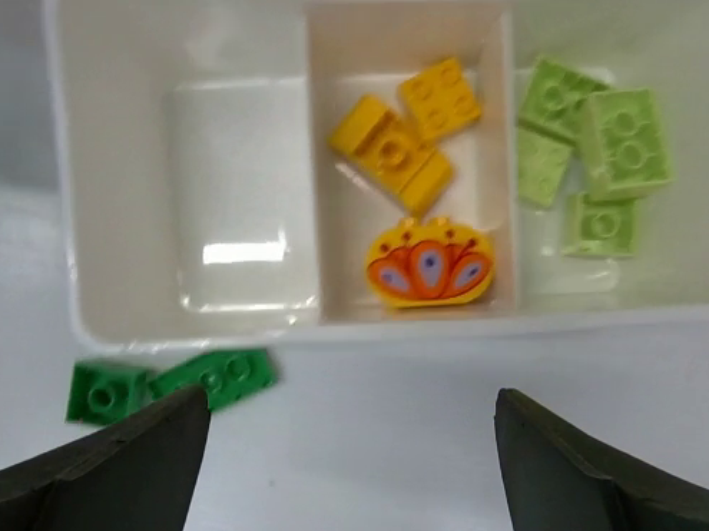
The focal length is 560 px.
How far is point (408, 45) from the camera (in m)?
0.264
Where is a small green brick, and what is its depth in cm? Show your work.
Position in the image: (623, 146)
Edge pixels: (611, 92), (634, 198)
Span in pixels = sqrt((634 - 611)^2 + (198 - 92)^2) = 108 px
True span: about 5.2 cm
Depth = focal length * true span / span in pixels = 560 * 5.2 / 108 = 27.0 cm
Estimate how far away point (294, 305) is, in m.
0.305
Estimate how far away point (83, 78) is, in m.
0.214
